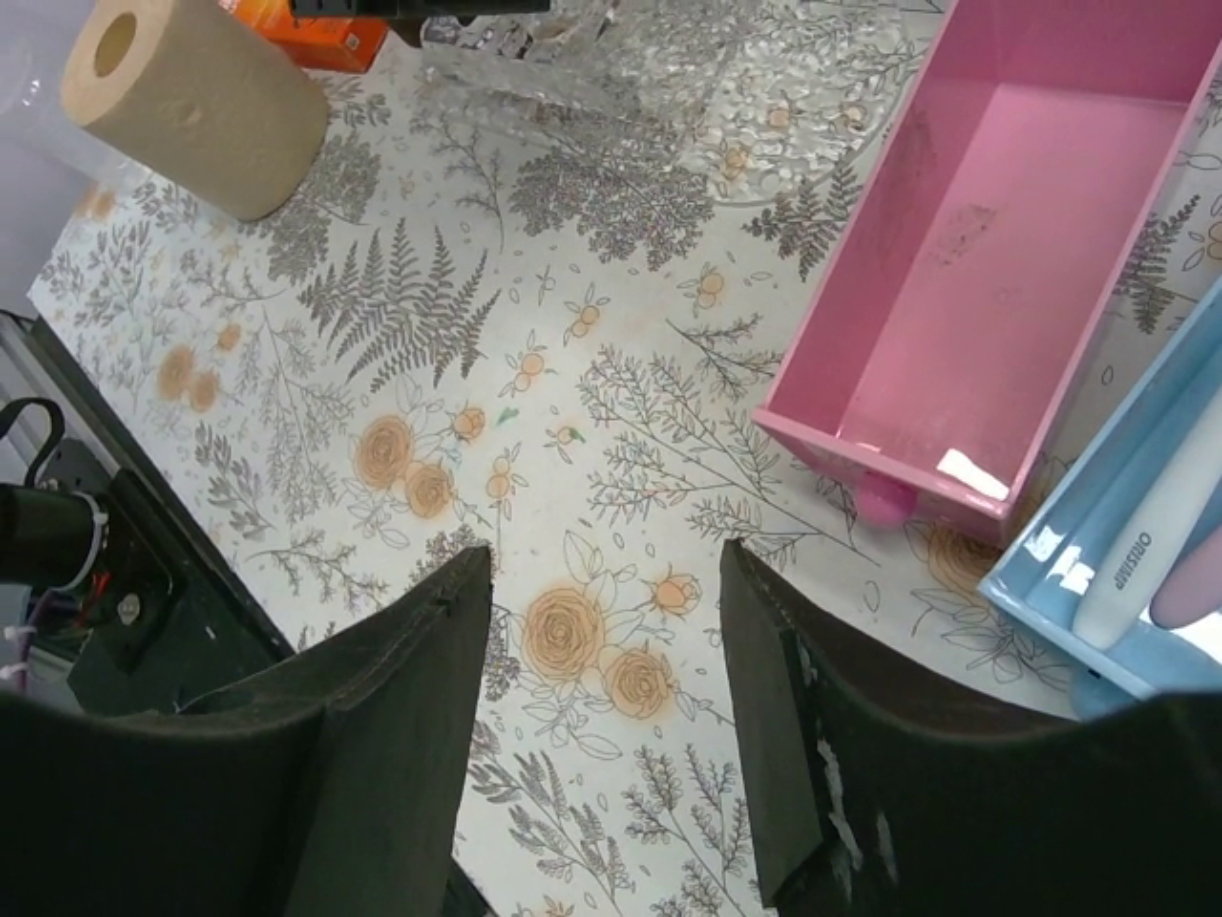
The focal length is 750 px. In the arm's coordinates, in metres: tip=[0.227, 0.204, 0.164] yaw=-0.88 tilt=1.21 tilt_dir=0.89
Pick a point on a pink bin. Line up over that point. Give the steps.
Pink bin: pixel (993, 268)
Where the gripper would land: (801, 621)
Offset right in the picture ~ 0.081 m
Offset up in the picture ~ 0.121 m
Picture right, in the arm's axes = (cos(yaw), sin(yaw)) = (cos(-0.88), sin(-0.88)) = (0.637, -0.771)
Picture up, in the arm's axes = (-sin(yaw), cos(yaw)) = (0.771, 0.637)
Move = offset right * picture right + offset up * picture up = 0.081 * (0.637, -0.771) + 0.121 * (0.771, 0.637) = (0.145, 0.015) m
New position = tip + move = (0.227, 0.204) + (0.145, 0.015) = (0.372, 0.219) m
Length of the move = sqrt(0.145**2 + 0.015**2) = 0.146 m
Lined up before moving (within 0.02 m)? 0.146 >= 0.02, so no
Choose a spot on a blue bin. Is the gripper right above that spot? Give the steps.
Blue bin: pixel (1043, 593)
Where the gripper would land: (801, 621)
Offset right in the picture ~ 0.081 m
Offset up in the picture ~ 0.005 m
Picture right, in the arm's axes = (cos(yaw), sin(yaw)) = (cos(-0.88), sin(-0.88)) = (0.637, -0.771)
Picture up, in the arm's axes = (-sin(yaw), cos(yaw)) = (0.771, 0.637)
Move = offset right * picture right + offset up * picture up = 0.081 * (0.637, -0.771) + 0.005 * (0.771, 0.637) = (0.055, -0.059) m
New position = tip + move = (0.227, 0.204) + (0.055, -0.059) = (0.282, 0.145) m
Length of the move = sqrt(0.055**2 + (-0.059)**2) = 0.081 m
Lined up (within 0.02 m)? 0.081 >= 0.02, so no
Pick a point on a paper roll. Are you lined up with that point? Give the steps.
Paper roll: pixel (191, 106)
Where the gripper would land: (801, 621)
Offset right in the picture ~ -0.300 m
Offset up in the picture ~ 0.290 m
Picture right, in the arm's axes = (cos(yaw), sin(yaw)) = (cos(-0.88), sin(-0.88)) = (0.637, -0.771)
Picture up, in the arm's axes = (-sin(yaw), cos(yaw)) = (0.771, 0.637)
Move = offset right * picture right + offset up * picture up = -0.300 * (0.637, -0.771) + 0.290 * (0.771, 0.637) = (0.032, 0.416) m
New position = tip + move = (0.227, 0.204) + (0.032, 0.416) = (0.259, 0.620) m
Length of the move = sqrt(0.032**2 + 0.416**2) = 0.417 m
Lined up (within 0.02 m)? 0.417 >= 0.02, so no
